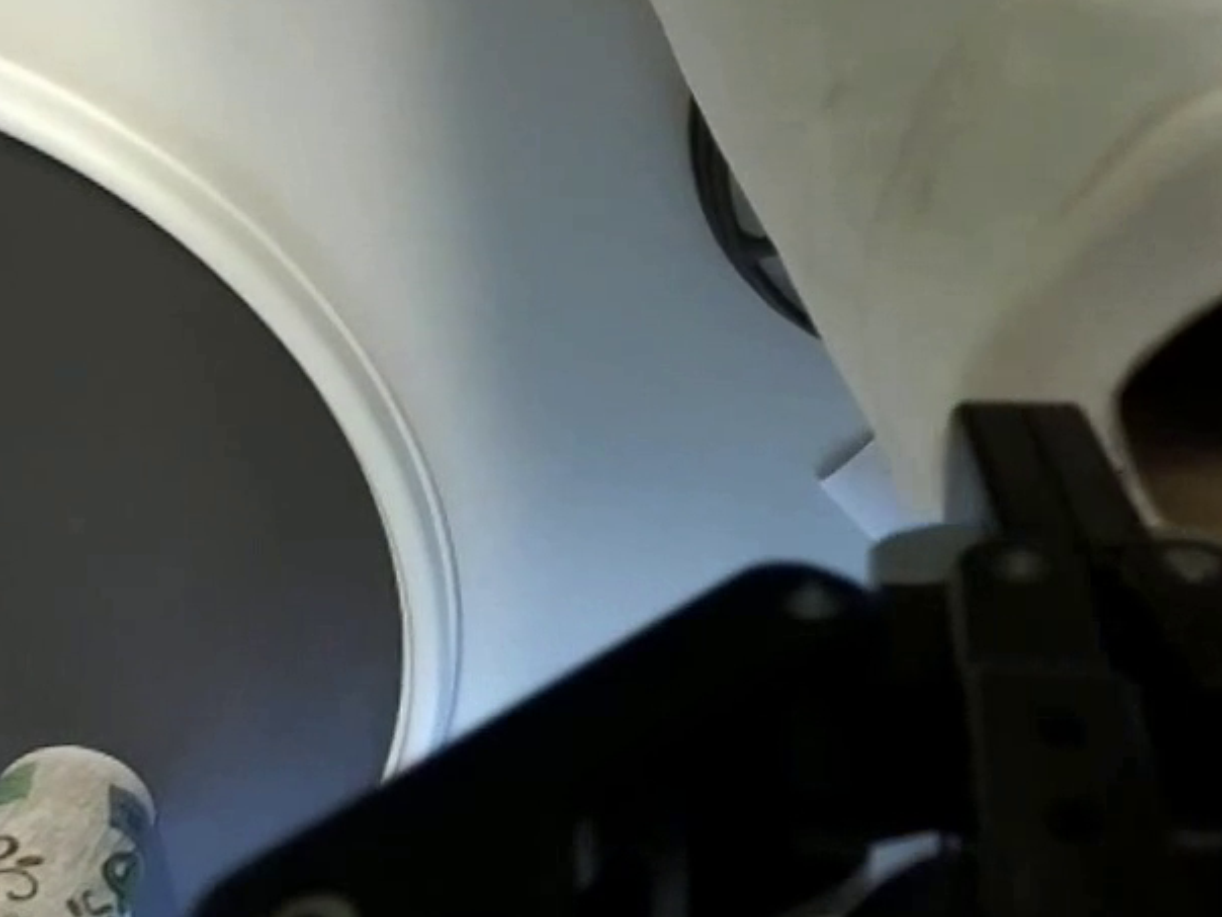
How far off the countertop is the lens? About 50.1 cm
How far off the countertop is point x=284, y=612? About 1.6 cm
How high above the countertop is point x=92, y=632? About 1.5 cm
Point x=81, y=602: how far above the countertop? About 1.5 cm
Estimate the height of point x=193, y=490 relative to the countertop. About 1.6 cm
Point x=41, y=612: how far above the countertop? About 1.6 cm
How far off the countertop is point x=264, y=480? About 1.6 cm
